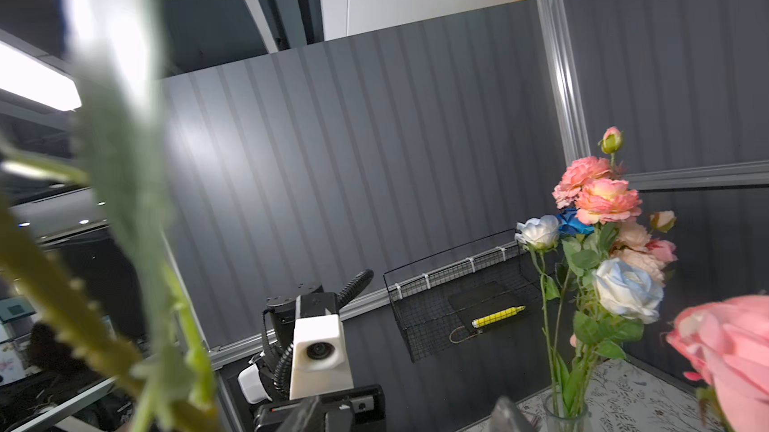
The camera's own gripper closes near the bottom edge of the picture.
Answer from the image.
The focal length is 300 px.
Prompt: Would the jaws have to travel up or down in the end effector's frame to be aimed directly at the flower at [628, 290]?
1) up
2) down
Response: 2

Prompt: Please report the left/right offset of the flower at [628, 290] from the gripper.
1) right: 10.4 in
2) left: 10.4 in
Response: 1

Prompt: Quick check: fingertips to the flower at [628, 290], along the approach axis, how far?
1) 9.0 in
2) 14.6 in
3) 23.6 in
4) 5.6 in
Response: 1

